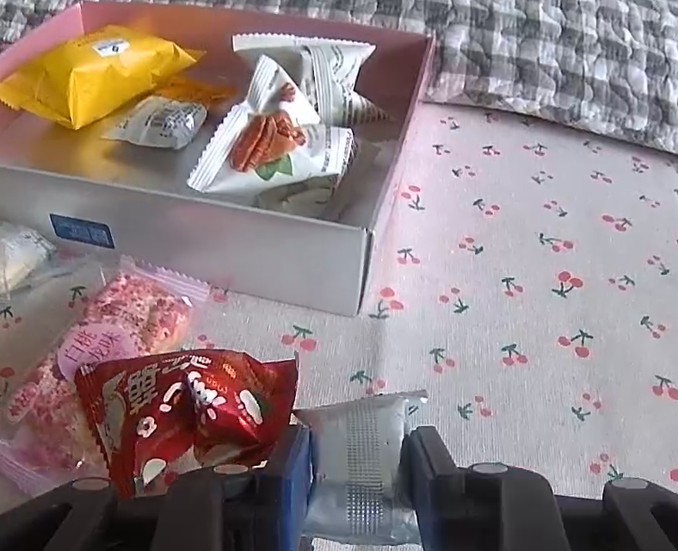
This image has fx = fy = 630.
- ok so the surface at (502, 517) and the surface at (147, 337), which one is further away from the camera in this shot
(a) the surface at (147, 337) (b) the surface at (502, 517)
- a
- If you measured from the camera, would the surface at (547, 384) or the surface at (454, 280) be closer?
(a) the surface at (454, 280) (b) the surface at (547, 384)
- b
- Which object, the surface at (401, 493) or the surface at (547, 435), has more distance to the camera?
(a) the surface at (547, 435) (b) the surface at (401, 493)
- a
- Tell me if the surface at (409, 444) is nearer to the camera than 0.052 metres.
(a) Yes (b) No
- b
